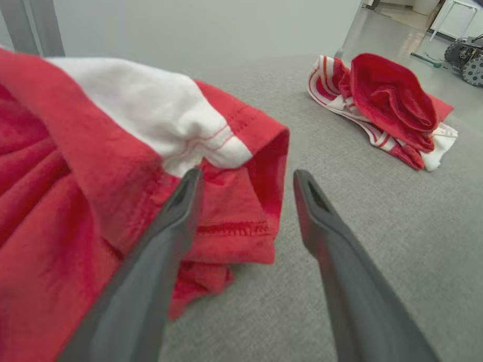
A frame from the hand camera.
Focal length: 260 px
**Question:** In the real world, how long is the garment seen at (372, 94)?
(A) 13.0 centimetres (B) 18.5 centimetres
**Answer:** (B) 18.5 centimetres

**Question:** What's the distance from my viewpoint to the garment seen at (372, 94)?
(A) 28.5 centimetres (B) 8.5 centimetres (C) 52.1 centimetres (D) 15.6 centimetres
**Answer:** (A) 28.5 centimetres

